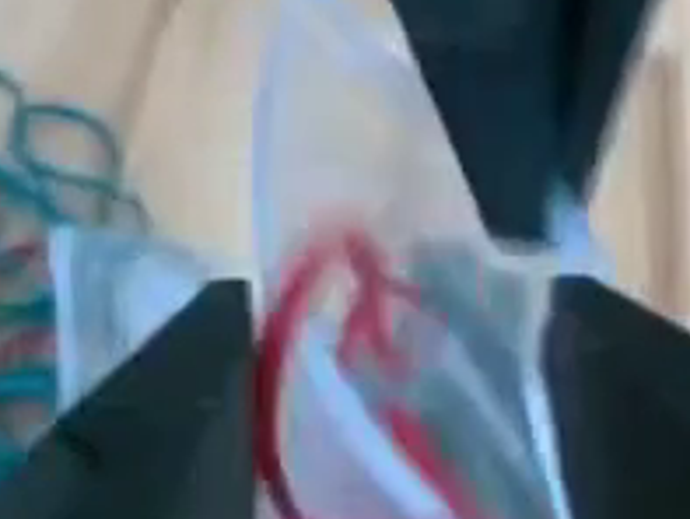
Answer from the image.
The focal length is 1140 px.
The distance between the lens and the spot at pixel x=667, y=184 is 46.7 centimeters.
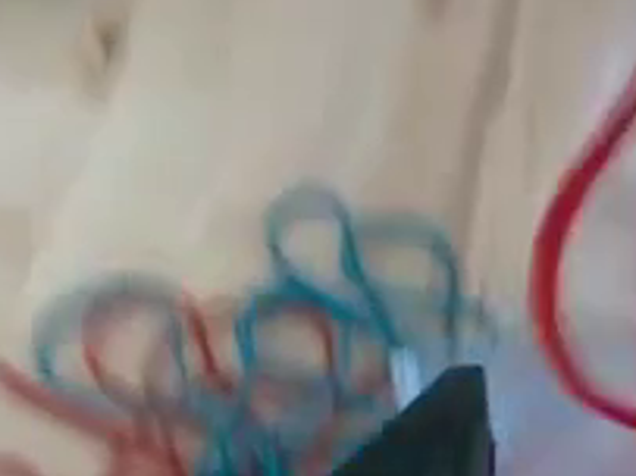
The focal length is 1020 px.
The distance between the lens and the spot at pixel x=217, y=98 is 35.5 centimeters.
